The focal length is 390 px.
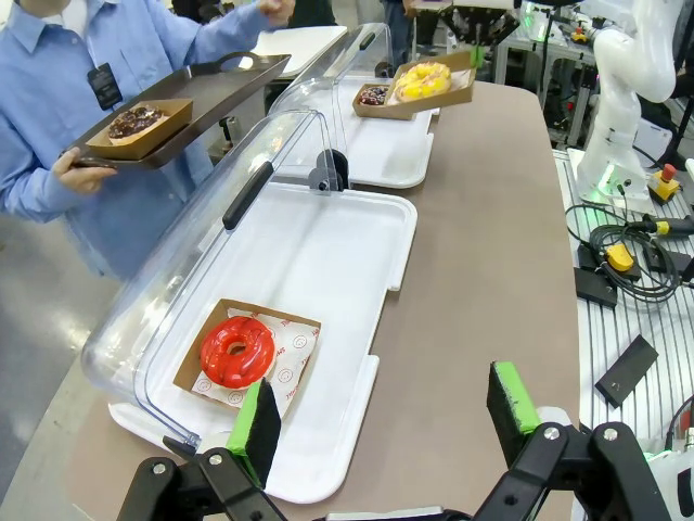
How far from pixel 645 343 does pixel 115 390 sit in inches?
30.93

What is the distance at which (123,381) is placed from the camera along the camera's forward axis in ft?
0.898

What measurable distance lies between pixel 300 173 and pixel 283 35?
1134 mm

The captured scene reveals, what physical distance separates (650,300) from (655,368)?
5.49 inches

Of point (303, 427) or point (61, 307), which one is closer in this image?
point (303, 427)

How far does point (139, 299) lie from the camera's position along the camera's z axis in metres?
0.316

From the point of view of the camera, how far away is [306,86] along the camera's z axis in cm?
56.4

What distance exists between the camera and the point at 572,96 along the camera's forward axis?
218.1 centimetres

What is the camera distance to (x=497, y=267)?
21.22 inches

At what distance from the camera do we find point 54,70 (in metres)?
0.458

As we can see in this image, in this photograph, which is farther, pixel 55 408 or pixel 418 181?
pixel 55 408

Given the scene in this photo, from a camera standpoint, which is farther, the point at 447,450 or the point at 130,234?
the point at 130,234

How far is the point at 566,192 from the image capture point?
859mm

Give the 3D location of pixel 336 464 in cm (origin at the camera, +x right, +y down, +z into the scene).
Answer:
(-0.9, 19.7, 35.8)

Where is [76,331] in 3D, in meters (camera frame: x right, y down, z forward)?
(-1.283, 0.312, 1.546)

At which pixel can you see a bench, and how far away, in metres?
(632, 326), 0.605 metres

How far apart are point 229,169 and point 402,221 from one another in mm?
277

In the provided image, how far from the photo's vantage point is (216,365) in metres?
0.422
